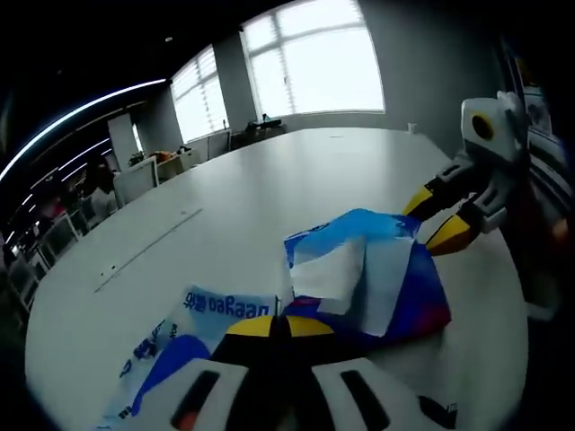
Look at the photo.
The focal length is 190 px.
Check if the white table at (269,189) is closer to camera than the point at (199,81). Yes
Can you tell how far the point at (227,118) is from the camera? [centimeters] Close to 277.3 centimeters.
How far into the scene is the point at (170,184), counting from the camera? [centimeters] 73.5 centimeters or so.
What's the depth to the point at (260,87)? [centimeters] I'd say 222.7 centimeters.
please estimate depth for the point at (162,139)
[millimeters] That's 4059 millimeters.
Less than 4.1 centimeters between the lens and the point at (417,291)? No
